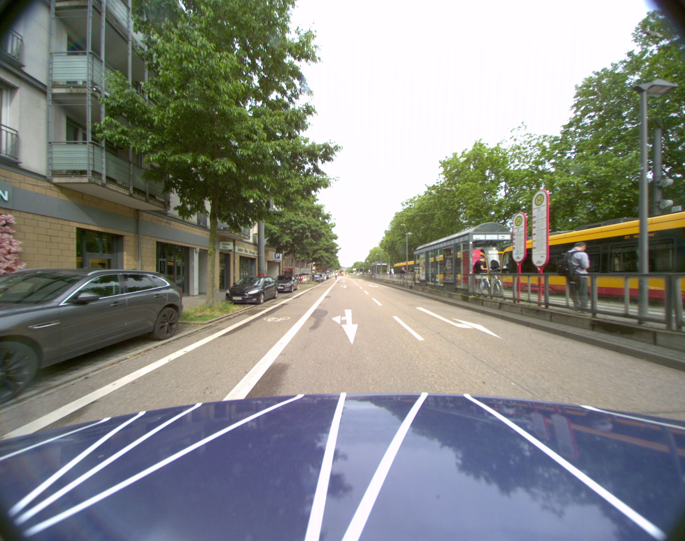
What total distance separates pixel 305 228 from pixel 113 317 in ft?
60.9

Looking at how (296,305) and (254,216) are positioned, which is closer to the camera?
(254,216)

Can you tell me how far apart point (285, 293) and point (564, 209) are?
24164mm

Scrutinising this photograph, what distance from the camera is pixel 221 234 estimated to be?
16581 mm

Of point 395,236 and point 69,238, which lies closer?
point 69,238

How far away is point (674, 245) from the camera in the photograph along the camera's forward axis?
26.5ft

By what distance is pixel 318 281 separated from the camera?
40.1 metres

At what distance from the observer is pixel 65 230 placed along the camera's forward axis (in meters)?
7.77

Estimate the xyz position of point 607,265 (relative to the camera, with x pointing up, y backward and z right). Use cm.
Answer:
(34, -1013, 1113)

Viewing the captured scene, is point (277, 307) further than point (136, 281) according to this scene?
Yes

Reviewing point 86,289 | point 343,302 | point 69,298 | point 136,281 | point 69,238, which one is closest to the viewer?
point 69,298

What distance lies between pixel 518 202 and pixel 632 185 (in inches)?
446

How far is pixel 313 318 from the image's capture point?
29.6 ft

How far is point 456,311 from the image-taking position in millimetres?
9719

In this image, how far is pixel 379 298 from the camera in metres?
15.2

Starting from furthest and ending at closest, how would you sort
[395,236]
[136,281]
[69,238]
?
[395,236] → [69,238] → [136,281]

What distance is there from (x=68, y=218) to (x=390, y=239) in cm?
5558

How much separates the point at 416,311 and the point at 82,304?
9818 mm

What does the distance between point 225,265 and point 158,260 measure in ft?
21.9

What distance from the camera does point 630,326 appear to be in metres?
4.47

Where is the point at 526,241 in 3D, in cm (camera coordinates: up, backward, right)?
(96, -734, 556)

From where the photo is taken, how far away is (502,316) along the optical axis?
7.78 metres

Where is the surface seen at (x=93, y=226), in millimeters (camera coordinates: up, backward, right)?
(1683, -8613, -8960)
